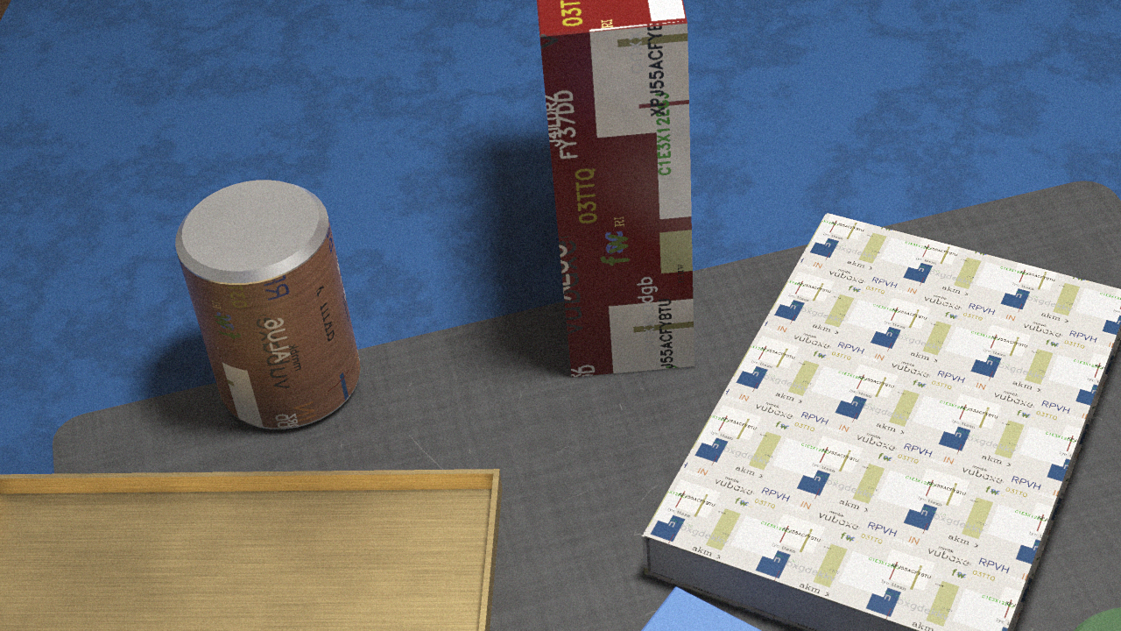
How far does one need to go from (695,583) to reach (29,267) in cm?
44.1

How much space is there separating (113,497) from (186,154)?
0.273 metres

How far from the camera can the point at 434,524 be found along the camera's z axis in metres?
0.816

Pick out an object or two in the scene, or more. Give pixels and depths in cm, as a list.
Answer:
- box (621, 180): 79.2 cm

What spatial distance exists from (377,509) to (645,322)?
6.39 inches

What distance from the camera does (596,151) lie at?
2.557ft

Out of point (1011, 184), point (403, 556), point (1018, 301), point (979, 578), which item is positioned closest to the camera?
point (979, 578)

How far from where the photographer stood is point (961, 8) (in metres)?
1.094

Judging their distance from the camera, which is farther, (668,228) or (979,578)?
(668,228)

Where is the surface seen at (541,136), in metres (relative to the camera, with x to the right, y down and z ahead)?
(-0.011, -0.108, 1.030)

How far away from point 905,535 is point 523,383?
22.1cm

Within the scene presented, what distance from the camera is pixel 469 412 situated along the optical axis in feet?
2.857

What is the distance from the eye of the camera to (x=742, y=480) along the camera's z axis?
78.9cm

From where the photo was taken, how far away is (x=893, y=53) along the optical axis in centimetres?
106.4

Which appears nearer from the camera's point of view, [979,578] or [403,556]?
[979,578]

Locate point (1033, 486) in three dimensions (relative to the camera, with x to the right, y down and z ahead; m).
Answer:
(0.215, 0.078, 0.774)

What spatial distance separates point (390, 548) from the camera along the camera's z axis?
80.8cm

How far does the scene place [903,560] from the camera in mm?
750
